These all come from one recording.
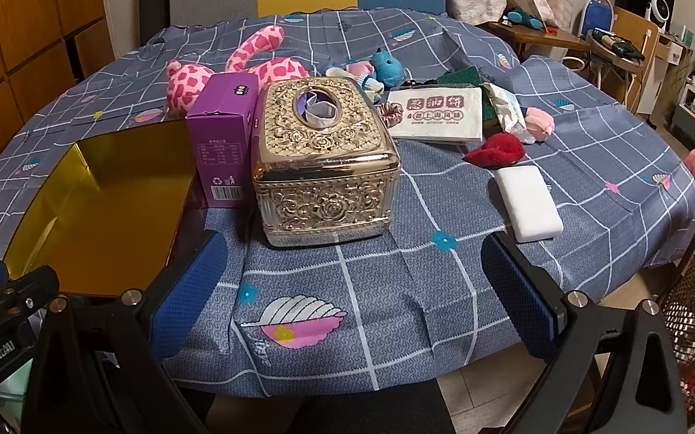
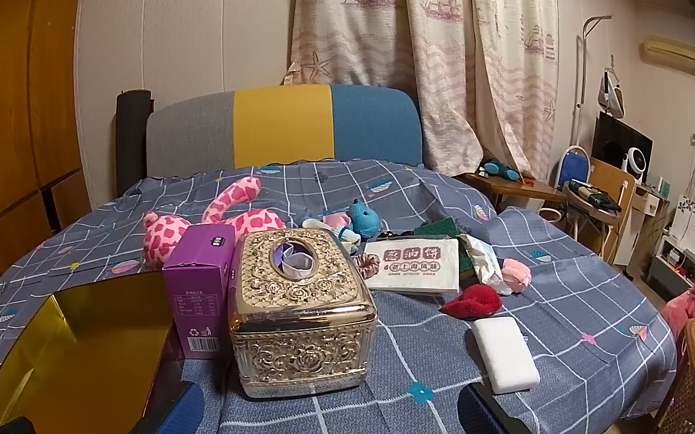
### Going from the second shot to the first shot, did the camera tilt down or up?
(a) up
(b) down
b

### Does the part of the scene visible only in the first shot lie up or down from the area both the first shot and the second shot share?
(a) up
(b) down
b

